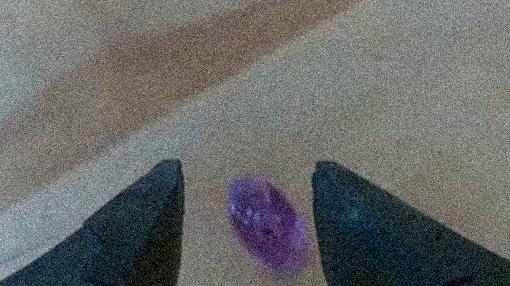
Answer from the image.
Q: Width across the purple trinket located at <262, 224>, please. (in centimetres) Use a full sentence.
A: To grasp the purple trinket located at <262, 224>, the gripper must open about 1.5 cm.
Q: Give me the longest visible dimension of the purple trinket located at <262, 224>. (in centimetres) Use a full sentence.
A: The estimated length of the purple trinket located at <262, 224> is 2.5 cm.
